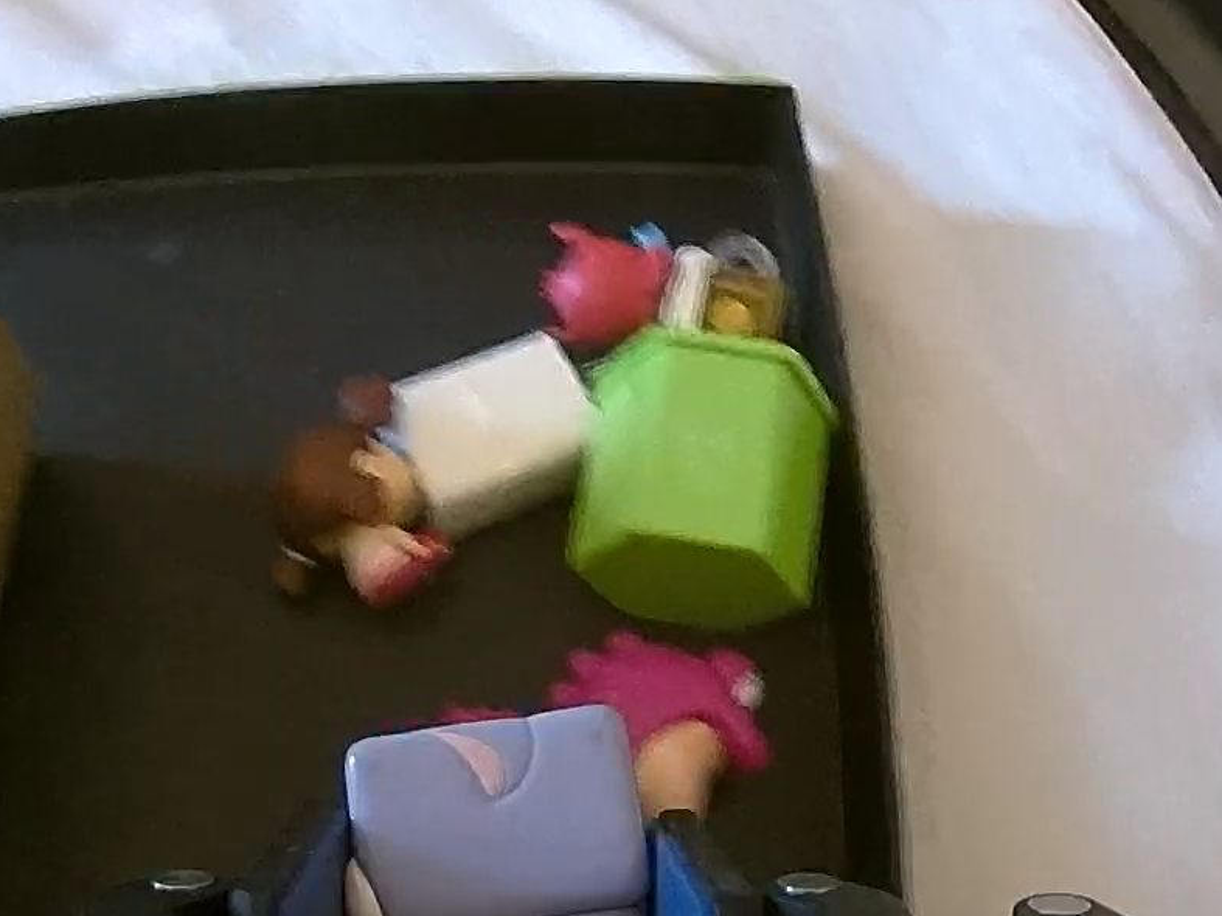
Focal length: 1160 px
Not the length, the width: how wide is the white block seen at (488, 427)?
A) 4.5 cm
B) 1.1 cm
C) 0.6 cm
D) 2.2 cm
A)
The red toy seen at (609, 286) — how wide is it in reality, in cm?
3.0 cm
Distance, the black tray seen at (196, 266) to the red toy seen at (609, 286)?
A) 25.2 cm
B) 6.4 cm
C) 3.2 cm
D) 12.7 cm
D)
